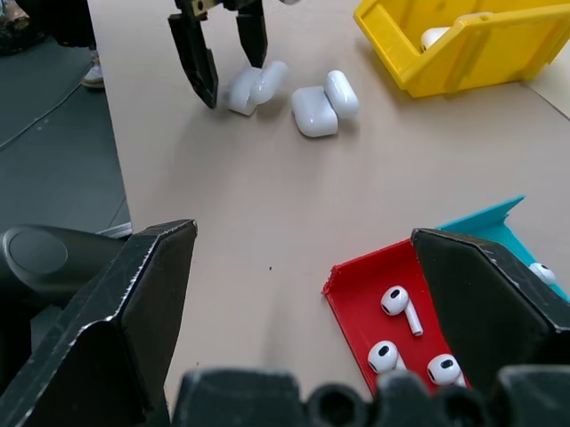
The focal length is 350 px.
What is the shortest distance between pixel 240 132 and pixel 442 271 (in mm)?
236

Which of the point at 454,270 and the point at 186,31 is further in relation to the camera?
the point at 186,31

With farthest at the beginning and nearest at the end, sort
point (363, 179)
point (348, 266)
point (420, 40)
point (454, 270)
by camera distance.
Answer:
point (420, 40)
point (363, 179)
point (348, 266)
point (454, 270)

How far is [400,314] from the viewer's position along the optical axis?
216 mm

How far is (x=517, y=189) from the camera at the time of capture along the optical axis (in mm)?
271

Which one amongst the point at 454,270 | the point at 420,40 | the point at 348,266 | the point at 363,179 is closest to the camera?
the point at 454,270

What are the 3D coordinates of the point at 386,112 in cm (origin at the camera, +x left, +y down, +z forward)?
(-9.5, -9.2, 31.7)

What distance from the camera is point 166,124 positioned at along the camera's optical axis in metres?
0.30

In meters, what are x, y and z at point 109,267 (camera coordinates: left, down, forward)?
(0.032, 0.010, 0.066)

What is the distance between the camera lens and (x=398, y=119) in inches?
12.28

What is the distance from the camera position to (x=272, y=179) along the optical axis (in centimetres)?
27.0

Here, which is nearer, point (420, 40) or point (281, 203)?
point (281, 203)

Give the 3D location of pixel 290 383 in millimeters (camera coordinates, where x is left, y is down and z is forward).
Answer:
(-1, 25, 52)

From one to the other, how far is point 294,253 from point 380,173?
0.327 ft

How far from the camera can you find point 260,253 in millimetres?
234

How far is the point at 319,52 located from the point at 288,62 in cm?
3.9

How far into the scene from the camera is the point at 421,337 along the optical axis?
8.16 inches

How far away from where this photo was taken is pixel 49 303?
1.211 ft

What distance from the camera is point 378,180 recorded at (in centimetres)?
27.4

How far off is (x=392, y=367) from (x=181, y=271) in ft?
0.50

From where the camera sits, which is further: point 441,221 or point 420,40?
point 420,40

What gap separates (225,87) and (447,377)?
28.5 centimetres

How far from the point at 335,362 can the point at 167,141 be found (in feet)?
0.68
